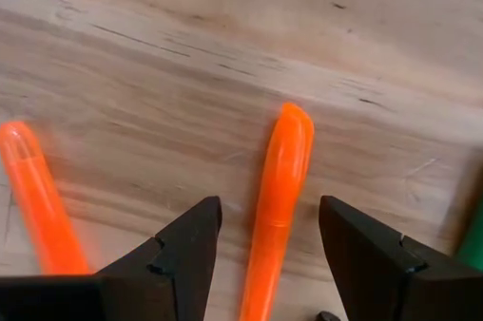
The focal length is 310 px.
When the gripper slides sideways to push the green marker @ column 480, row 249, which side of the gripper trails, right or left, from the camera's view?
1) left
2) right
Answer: 1)
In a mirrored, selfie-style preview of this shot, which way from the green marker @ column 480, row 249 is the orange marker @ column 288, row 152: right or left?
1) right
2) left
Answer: 1)
